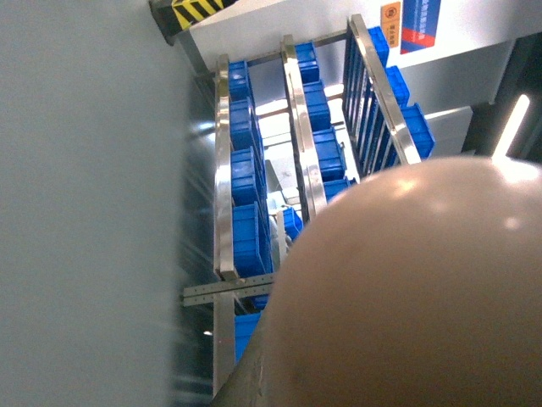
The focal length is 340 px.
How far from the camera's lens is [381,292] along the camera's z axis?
0.06 metres

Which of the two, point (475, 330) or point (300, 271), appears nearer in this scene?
point (475, 330)

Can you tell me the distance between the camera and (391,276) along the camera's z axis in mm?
64

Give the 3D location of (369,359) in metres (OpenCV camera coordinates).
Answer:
(0.016, 0.026, 0.061)

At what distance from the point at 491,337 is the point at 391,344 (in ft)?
0.05

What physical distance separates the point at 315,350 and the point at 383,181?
1.60 inches

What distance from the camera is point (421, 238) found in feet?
0.22

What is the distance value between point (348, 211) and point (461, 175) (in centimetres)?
2.5

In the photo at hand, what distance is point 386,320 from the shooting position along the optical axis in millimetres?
61

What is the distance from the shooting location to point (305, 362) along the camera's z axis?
68mm

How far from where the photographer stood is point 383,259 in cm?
6.7

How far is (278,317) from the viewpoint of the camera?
0.08m

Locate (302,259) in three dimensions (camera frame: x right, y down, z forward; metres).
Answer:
(0.005, 0.011, 0.079)

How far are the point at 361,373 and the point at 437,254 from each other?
0.03 m

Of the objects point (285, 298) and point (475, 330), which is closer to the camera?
point (475, 330)

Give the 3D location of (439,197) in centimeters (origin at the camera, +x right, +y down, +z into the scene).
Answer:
(3.3, -0.3, 7.0)

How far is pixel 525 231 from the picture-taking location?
0.06 meters

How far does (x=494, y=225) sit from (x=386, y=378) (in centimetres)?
3.5

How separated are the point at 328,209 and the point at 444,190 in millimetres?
26

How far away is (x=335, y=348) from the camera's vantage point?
0.07 meters
